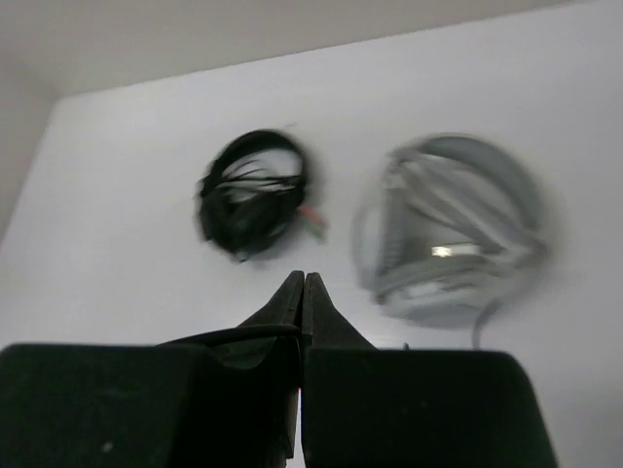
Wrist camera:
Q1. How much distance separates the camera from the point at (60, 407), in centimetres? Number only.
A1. 3.0

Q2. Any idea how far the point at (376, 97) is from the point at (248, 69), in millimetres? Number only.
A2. 247

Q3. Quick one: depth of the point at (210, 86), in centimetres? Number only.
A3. 68.0

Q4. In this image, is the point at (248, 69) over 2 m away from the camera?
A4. No.

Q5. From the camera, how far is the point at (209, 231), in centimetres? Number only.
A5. 48.7

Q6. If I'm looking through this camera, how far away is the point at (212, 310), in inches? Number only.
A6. 20.5

